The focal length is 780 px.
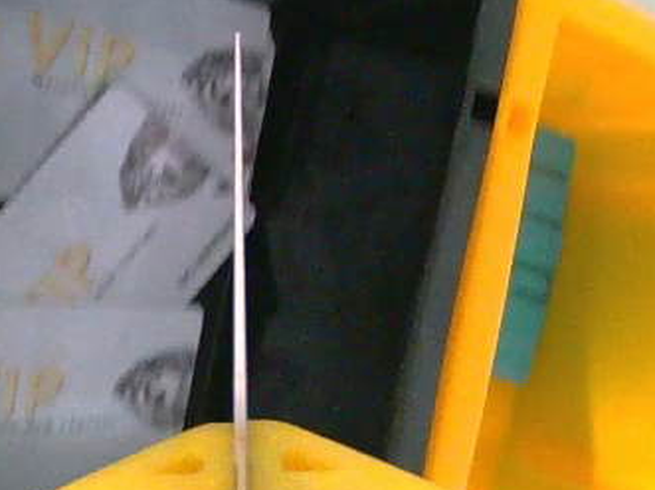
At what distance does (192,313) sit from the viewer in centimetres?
20.4

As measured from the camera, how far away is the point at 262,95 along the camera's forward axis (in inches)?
8.05

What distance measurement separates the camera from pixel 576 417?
26.7 cm

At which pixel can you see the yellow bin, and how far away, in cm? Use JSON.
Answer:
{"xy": [642, 289], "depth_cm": 25.7}

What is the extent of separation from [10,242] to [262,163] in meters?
0.07

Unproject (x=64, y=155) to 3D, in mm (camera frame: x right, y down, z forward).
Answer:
(-62, -21, 176)

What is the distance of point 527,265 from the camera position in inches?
10.75

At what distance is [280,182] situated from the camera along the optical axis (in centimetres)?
20.6

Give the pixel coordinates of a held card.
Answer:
(240, 289)

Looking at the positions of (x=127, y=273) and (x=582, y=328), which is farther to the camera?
(x=582, y=328)

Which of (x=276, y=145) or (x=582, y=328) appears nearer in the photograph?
(x=276, y=145)

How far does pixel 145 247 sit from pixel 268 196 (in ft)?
0.12

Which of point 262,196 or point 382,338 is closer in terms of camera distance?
point 382,338

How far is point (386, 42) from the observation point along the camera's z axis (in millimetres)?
180

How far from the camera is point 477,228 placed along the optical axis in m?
0.16

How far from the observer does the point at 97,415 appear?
0.20 m

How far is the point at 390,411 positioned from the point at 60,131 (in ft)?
0.32

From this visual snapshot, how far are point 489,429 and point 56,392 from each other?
15.3cm

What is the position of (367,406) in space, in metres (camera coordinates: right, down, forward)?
(0.008, 0.033, 0.168)
